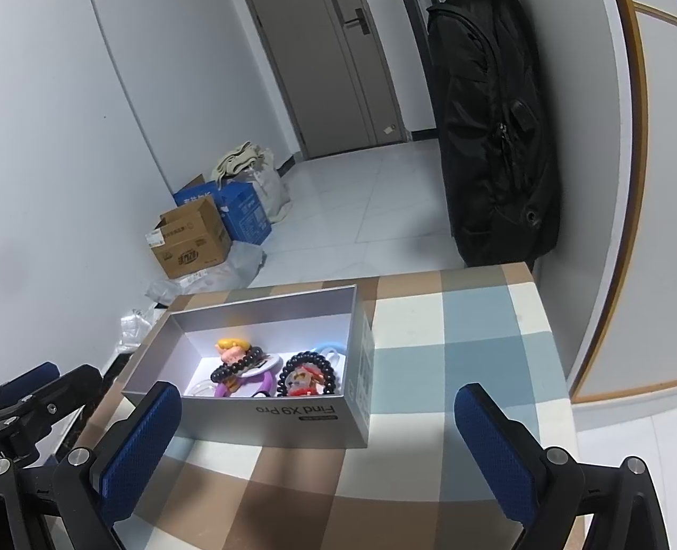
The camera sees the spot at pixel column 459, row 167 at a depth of 0.416 m.
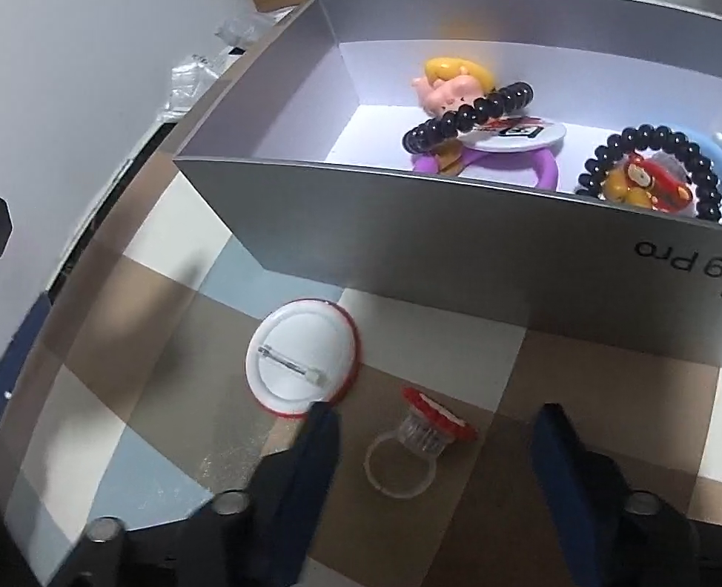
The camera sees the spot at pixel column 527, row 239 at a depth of 0.094 m.
